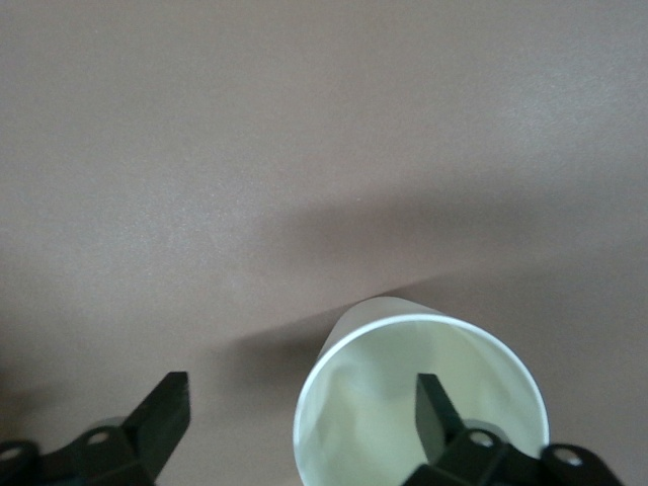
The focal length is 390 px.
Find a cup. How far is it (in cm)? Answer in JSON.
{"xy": [354, 432], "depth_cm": 18.1}
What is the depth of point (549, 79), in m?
0.191
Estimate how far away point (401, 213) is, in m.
0.196
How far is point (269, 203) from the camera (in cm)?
19.6
